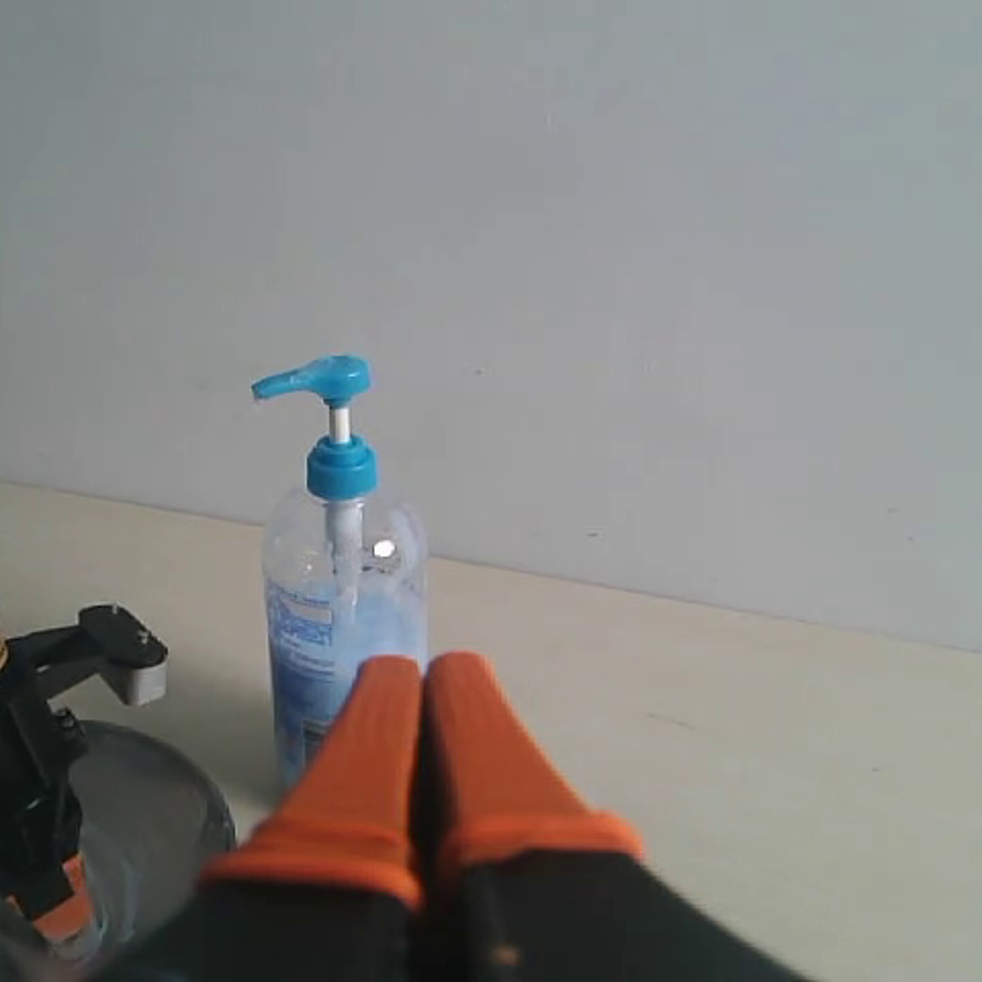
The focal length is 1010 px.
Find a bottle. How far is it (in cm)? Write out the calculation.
Position in the image: (342, 547)
Edges: (265, 575), (426, 564)
Span in pixels = sqrt((426 - 265)^2 + (575 - 564)^2) = 161 px
True span: about 8.4 cm
Distance from the camera = focal length * true span / span in pixels = 1010 * 8.4 / 161 = 52.7 cm
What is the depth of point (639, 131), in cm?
63.0
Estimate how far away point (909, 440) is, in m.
0.656
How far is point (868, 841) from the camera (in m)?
0.554
